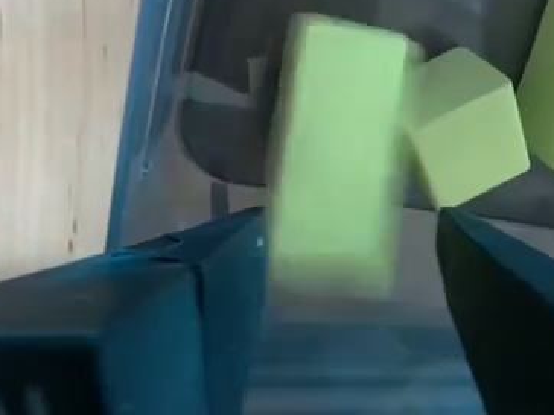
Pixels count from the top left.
1. Tapping the green cube seen at (x=471, y=145) on its right side as the camera sees it: will that move the green cube seen at (x=471, y=145) away from the light green bar seen at (x=338, y=157)? Return JSON.
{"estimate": "no"}
2. If every pixel's x were replaced by width minus x, which side would the green cube seen at (x=471, y=145) land on, left or right? Return JSON.
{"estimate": "left"}
